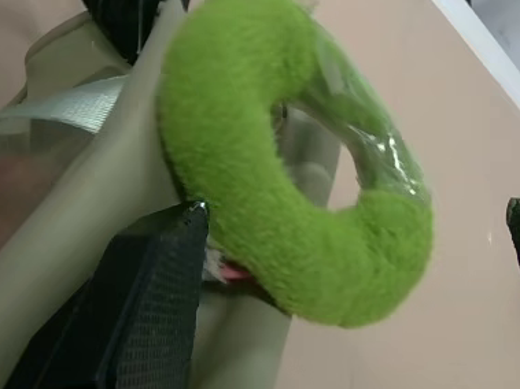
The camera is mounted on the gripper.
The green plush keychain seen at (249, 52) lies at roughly 4.4 inches from the camera.
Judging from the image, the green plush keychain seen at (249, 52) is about 3.1 inches long.
